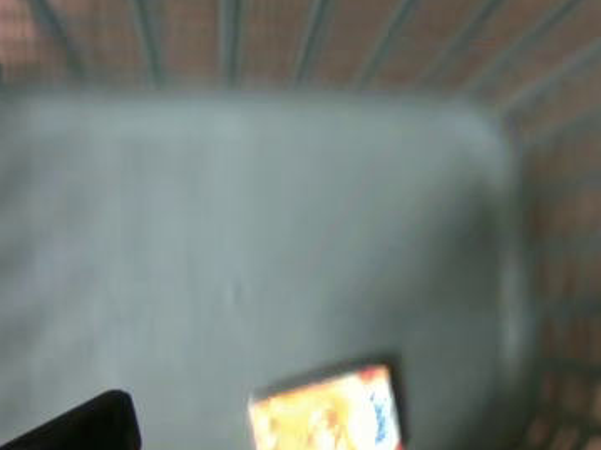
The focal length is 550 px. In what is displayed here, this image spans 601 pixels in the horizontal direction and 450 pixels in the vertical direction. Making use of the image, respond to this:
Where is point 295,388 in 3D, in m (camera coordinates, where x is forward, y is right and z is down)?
(0.308, -0.002, 0.092)

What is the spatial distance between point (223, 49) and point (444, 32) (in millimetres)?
105

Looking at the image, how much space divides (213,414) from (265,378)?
0.106 ft

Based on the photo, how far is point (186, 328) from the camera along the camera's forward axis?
30.6cm

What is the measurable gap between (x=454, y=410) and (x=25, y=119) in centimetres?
28.6

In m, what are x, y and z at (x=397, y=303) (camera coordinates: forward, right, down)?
(0.322, 0.059, 0.047)

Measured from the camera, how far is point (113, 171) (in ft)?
1.01

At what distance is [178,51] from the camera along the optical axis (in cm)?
26.9

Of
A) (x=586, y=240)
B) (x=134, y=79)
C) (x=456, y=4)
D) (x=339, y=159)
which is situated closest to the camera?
(x=456, y=4)

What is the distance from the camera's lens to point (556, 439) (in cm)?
29.1

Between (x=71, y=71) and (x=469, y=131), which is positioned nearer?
(x=71, y=71)

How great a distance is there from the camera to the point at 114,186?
0.31m

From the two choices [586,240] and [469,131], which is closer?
[586,240]

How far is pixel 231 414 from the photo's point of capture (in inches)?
11.94

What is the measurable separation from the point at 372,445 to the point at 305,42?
208 mm

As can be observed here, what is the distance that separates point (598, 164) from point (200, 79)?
0.21 metres

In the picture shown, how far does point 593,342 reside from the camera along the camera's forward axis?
27.4cm

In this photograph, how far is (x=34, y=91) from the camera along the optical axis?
299mm

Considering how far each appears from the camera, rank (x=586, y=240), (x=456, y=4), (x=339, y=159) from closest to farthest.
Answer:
(x=456, y=4), (x=586, y=240), (x=339, y=159)

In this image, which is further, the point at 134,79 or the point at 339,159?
the point at 339,159

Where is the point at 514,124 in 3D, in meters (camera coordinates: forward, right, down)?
(0.322, 0.133, -0.063)

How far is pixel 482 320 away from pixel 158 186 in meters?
0.21

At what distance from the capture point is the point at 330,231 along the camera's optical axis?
1.054 feet
